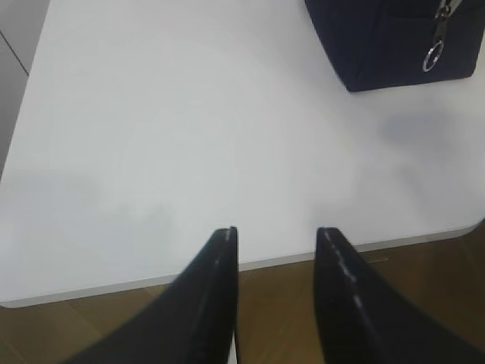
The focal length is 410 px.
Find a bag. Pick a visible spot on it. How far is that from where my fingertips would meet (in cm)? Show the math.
Where the fingertips would meet: at (276, 257), depth ≈ 12.0 cm
Bag: at (397, 23), depth ≈ 37.4 cm
Forward = object depth − fingertip depth = 37.4 − 12.0 = 25.4 cm
Right of the fingertips ≈ 11.3 cm
Down from the fingertips ≈ -14.4 cm
Total distance = √(forward² + right² + down²) = √(25.4² + 11.3² + (-14.4)²) = 31.3 cm
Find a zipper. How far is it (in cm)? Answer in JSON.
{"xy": [449, 6], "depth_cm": 36.9}
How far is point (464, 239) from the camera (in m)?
0.487
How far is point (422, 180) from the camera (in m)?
0.390
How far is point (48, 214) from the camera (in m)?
0.375
